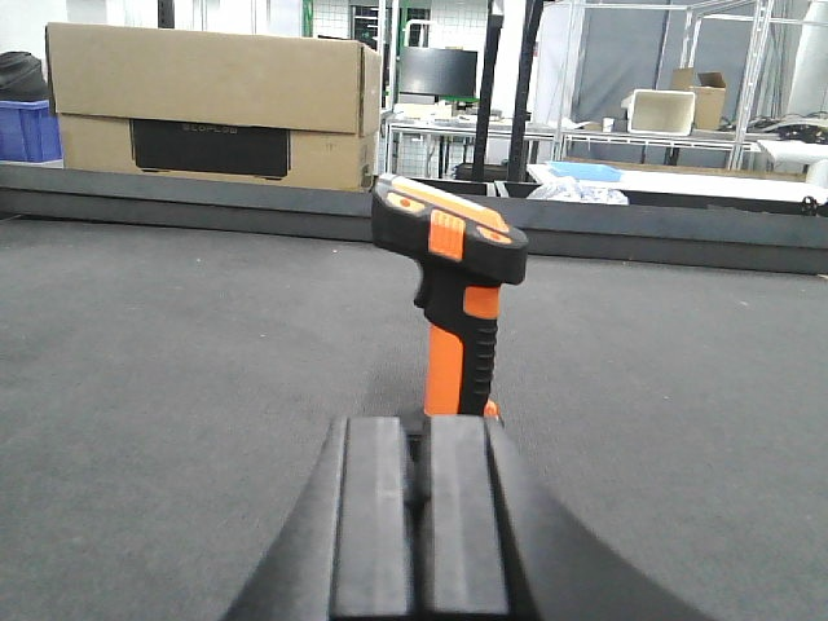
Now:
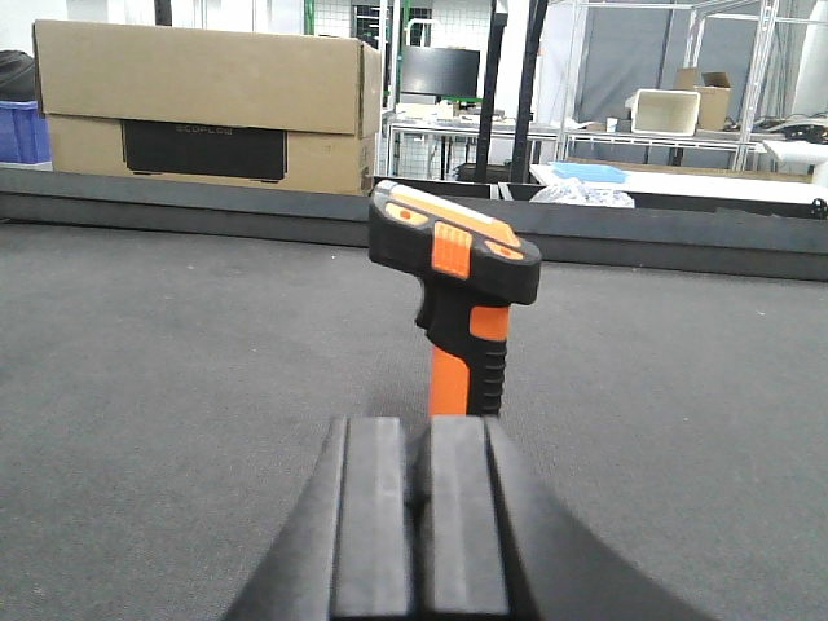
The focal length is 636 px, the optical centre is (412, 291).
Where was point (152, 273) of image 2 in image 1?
[162, 266]
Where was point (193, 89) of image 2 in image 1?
[199, 90]
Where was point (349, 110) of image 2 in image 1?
[350, 110]
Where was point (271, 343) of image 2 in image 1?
[277, 329]
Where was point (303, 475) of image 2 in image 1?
[311, 444]
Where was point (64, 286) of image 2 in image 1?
[79, 277]
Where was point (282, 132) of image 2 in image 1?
[286, 131]
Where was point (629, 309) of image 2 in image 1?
[618, 299]
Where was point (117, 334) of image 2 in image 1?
[132, 321]
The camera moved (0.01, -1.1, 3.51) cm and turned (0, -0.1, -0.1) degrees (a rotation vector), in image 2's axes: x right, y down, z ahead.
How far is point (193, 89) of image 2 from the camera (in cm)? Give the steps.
In image 1: (199, 90)
Lens distortion: small
Corrected for the turn = (199, 90) rotated by (0, 0.1, 0.1) degrees = (201, 90)
Parallax in x = 201 - 193 = 8 px, too small to triangulate
Estimated depth ~ 91.9 cm
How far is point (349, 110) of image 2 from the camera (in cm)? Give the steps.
In image 1: (350, 110)
Lens distortion: small
Corrected for the turn = (350, 110) rotated by (0, 0.1, 0.1) degrees = (351, 110)
Parallax in x = 351 - 349 = 2 px, too small to triangulate
Estimated depth ~ 92.4 cm
